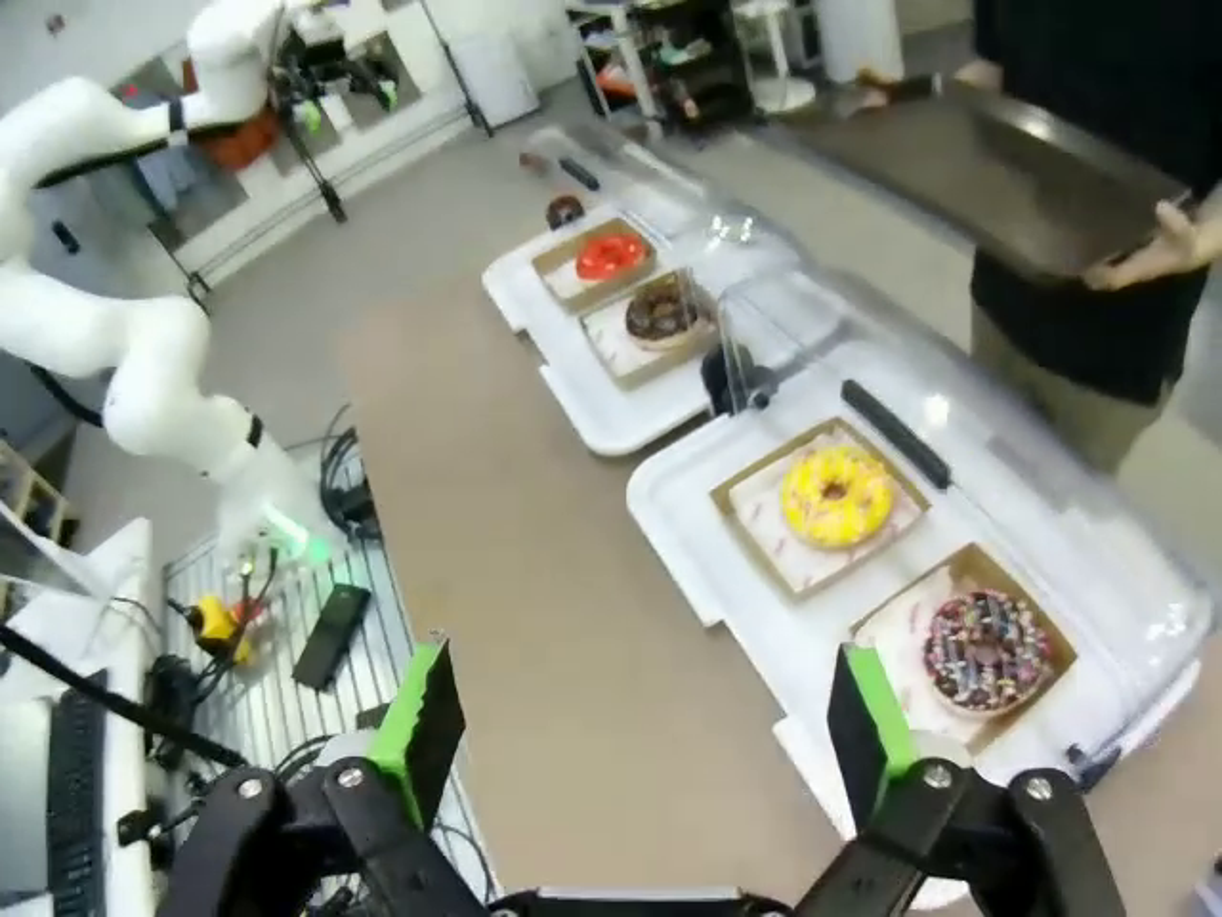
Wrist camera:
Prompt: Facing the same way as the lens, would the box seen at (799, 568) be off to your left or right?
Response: right

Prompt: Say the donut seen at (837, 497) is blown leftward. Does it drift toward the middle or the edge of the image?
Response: the middle

